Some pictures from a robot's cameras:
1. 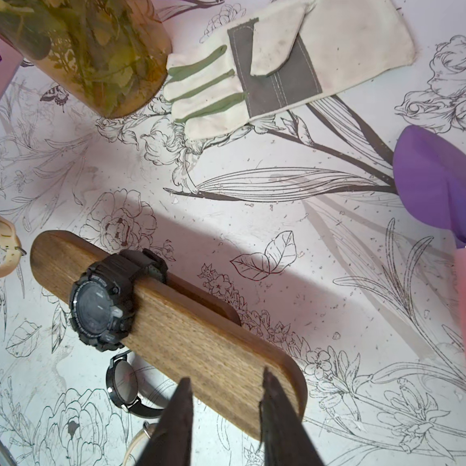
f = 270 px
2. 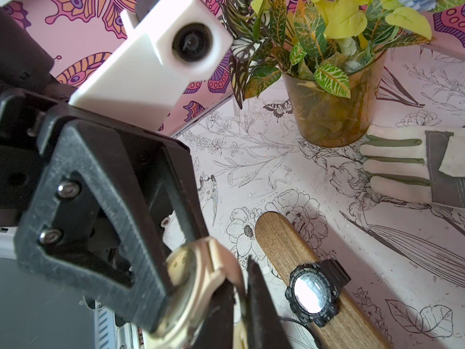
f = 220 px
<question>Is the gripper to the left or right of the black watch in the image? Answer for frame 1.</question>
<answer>right</answer>
